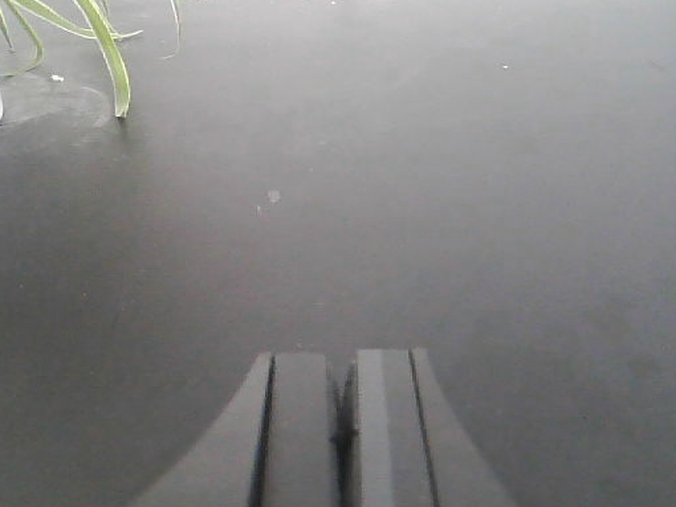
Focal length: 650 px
How far is point 5,101 from me, looking through this camera?
A: 8 cm
B: 54 cm
C: 29 cm
D: 16 cm
B
From where this photo was taken, how far away is point 126,139?
A: 77 cm
B: 48 cm
B
Camera-to-point 13,197 range?
A: 9 cm
B: 4 cm
C: 20 cm
D: 42 cm
D
Need depth of point 268,199 from the camera.
A: 81 cm
B: 41 cm
B
Q: distance between point 602,327 and point 126,139?
A: 20 cm
B: 35 cm
B
Is point 631,291 farther from the camera than point 93,125?
A: Yes
B: No
B
Along the viewing direction, how far away is point 602,327?
A: 16 cm
B: 31 cm
B
